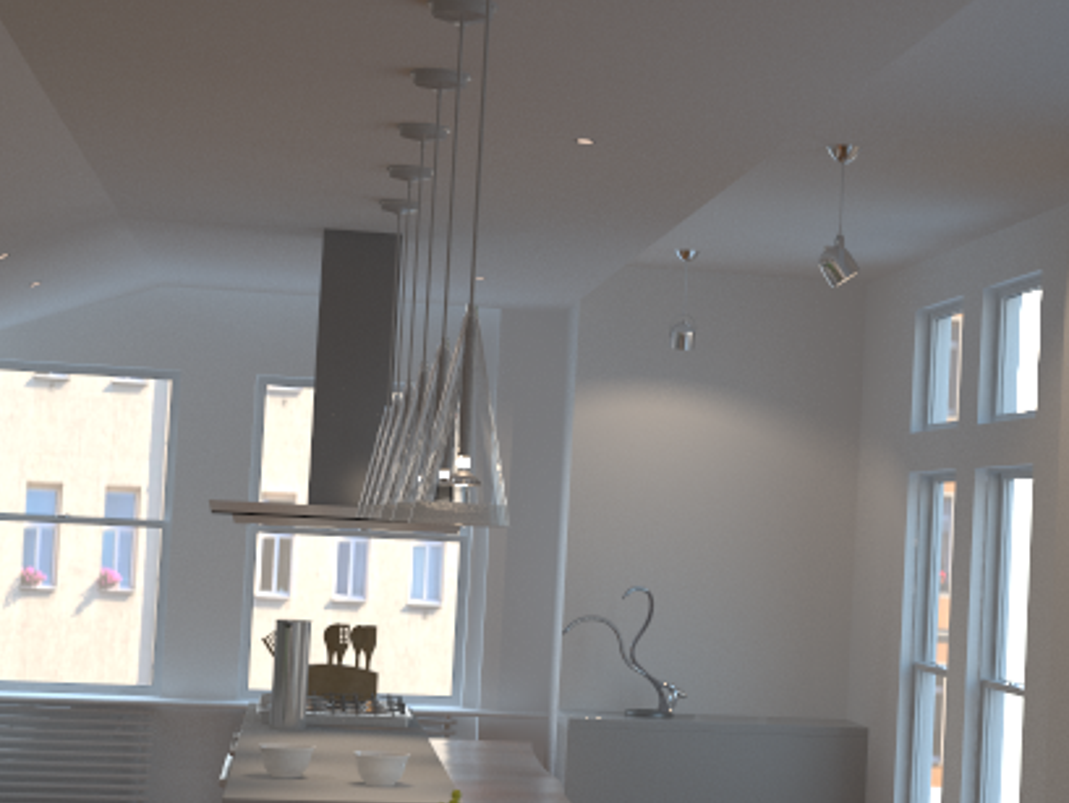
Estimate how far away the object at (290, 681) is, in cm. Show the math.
Endpoints: (289, 619), (289, 729)
Real size ≈ 36.4 cm
Apparent size = 729 - 619 = 110 px
Focal length ≈ 2320 px
Distance from the camera = focal length * real size / apparent size = 2320 * 36.4 / 110 = 767.7 cm
